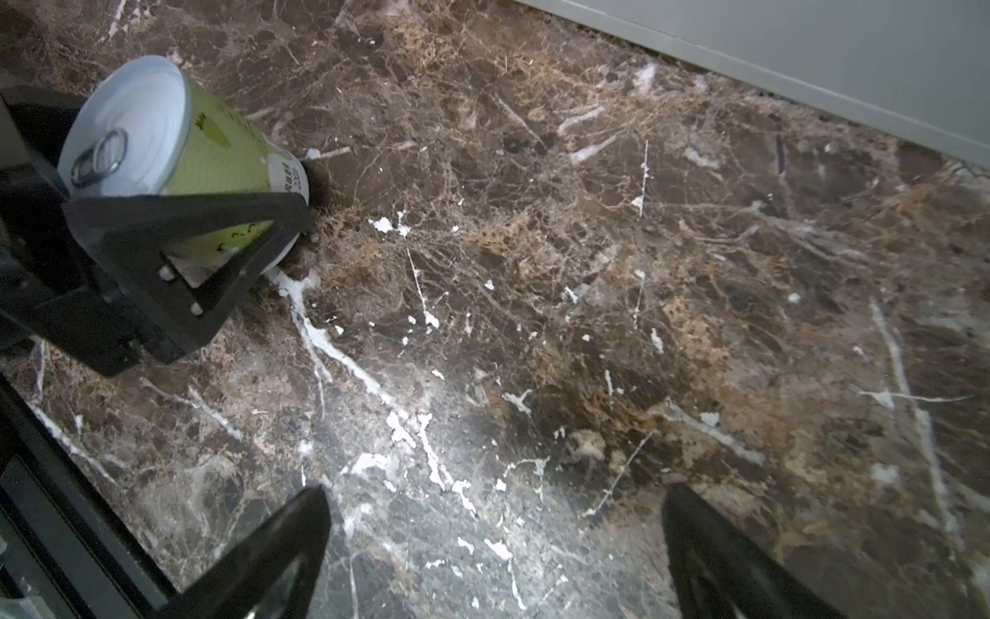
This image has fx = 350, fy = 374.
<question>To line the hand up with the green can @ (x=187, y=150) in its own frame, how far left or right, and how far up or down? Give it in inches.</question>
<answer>Shift 5 in left and 3 in up.</answer>
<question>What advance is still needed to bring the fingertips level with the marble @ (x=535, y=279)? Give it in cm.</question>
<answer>Close to 9 cm.</answer>
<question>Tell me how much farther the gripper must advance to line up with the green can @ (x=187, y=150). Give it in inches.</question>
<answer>Close to 3 in.</answer>
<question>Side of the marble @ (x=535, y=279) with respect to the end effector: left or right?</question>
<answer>Going by the photo, right.</answer>
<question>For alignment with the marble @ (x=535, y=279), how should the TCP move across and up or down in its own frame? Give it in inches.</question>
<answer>Move the gripper 1 in right and 1 in up.</answer>
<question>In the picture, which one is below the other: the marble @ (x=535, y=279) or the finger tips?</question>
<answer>In the picture, the finger tips are below the marble @ (x=535, y=279).</answer>
